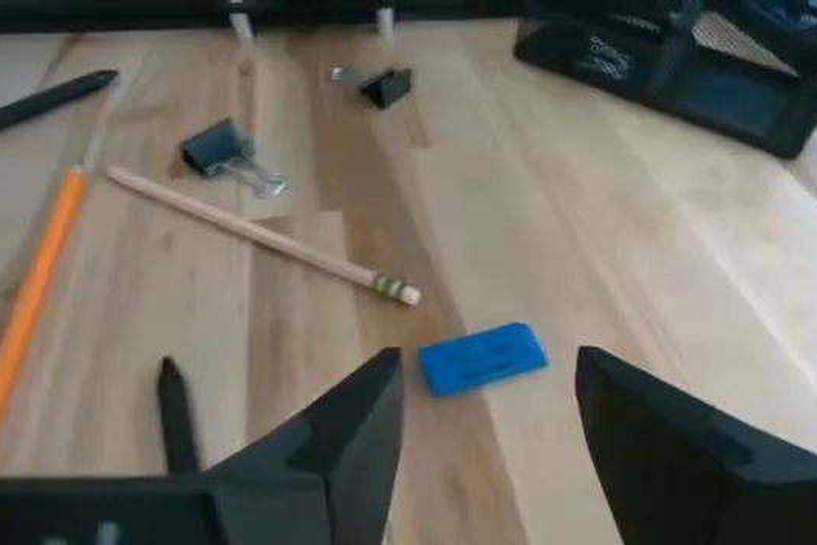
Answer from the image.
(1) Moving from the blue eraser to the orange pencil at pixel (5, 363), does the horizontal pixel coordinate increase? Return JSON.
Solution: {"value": "no"}
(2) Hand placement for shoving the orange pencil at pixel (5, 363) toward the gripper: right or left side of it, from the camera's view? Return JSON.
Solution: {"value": "left"}
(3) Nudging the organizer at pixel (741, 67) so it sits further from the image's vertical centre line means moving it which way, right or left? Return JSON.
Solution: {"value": "right"}
